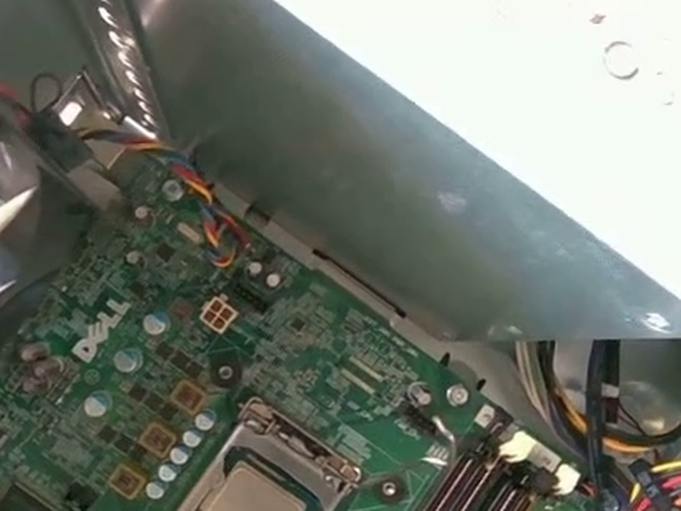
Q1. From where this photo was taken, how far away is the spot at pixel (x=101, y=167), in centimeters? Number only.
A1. 20.9

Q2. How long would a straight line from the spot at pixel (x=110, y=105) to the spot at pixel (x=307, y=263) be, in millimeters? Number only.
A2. 95

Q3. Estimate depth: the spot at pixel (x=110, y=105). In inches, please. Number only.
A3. 9.2

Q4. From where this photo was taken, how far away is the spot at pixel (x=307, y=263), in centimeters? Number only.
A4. 24.7

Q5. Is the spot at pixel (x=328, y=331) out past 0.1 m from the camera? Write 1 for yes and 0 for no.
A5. 1

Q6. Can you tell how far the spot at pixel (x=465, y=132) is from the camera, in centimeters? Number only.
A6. 10.5

